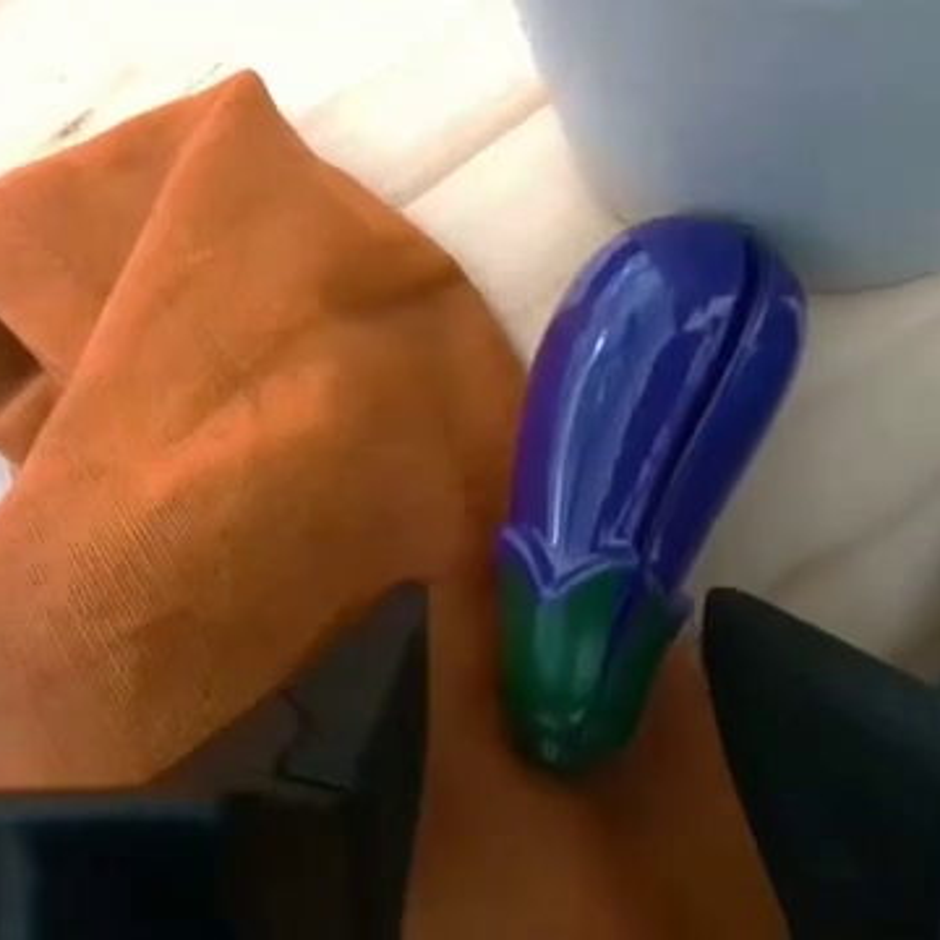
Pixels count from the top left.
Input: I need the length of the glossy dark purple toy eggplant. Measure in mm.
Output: Roughly 66 mm.
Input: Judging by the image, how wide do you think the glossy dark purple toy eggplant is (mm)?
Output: Roughly 25 mm.
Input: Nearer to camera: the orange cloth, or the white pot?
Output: The white pot.
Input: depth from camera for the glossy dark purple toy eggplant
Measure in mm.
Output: Roughly 99 mm.
